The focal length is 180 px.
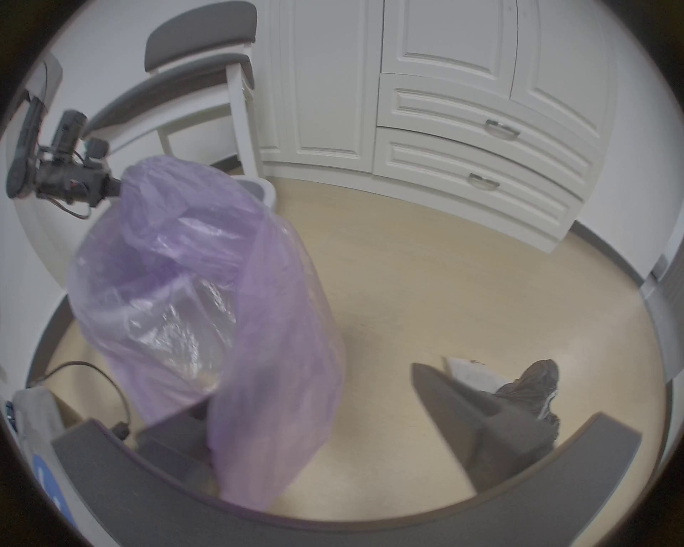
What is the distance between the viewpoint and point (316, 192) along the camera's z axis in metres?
0.73

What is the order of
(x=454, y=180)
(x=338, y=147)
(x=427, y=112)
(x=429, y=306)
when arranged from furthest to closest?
(x=338, y=147), (x=454, y=180), (x=427, y=112), (x=429, y=306)

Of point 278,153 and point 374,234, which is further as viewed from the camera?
point 278,153

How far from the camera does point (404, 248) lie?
481 millimetres

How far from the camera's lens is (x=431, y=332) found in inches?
12.36

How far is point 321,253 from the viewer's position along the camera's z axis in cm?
46.4

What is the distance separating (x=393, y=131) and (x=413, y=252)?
426mm

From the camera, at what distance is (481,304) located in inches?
13.87

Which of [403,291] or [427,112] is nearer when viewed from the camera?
[403,291]

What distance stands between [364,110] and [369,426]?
82.5 centimetres

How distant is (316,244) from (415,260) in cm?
26.0

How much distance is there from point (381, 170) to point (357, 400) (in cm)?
71.4

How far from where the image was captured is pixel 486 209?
1.785 feet

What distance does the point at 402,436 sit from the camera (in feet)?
0.66

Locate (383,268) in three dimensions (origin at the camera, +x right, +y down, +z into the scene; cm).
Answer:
(9.8, -1.2, 42.7)

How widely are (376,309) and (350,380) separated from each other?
0.461ft

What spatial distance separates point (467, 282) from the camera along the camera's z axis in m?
0.40

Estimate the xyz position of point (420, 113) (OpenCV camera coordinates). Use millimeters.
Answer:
(244, -501, 435)

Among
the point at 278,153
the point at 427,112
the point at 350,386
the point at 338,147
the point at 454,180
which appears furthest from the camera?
the point at 278,153

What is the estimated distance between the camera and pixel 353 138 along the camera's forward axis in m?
0.59

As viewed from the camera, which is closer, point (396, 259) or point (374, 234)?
point (396, 259)

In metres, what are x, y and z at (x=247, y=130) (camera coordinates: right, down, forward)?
(-0.179, -0.271, 0.271)

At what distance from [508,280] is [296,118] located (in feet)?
3.09
